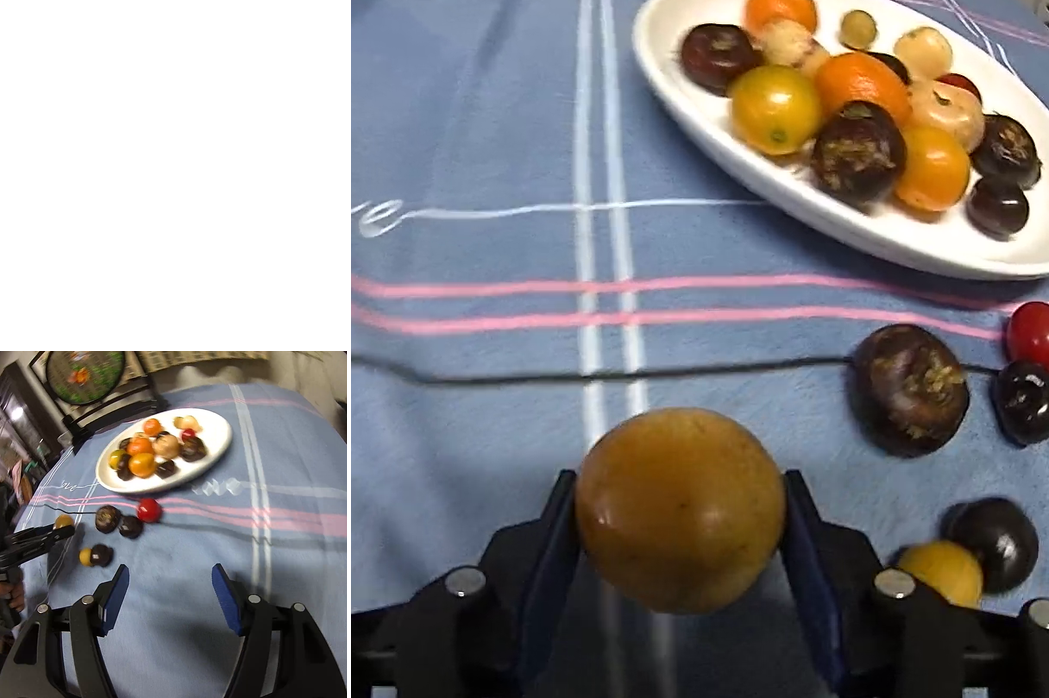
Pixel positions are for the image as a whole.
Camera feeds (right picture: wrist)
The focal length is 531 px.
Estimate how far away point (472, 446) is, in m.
0.144
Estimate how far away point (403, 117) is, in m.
0.209
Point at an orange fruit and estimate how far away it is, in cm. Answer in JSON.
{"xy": [678, 507], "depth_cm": 9.6}
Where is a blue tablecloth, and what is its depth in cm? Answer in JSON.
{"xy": [376, 403], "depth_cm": 14.3}
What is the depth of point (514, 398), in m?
0.154
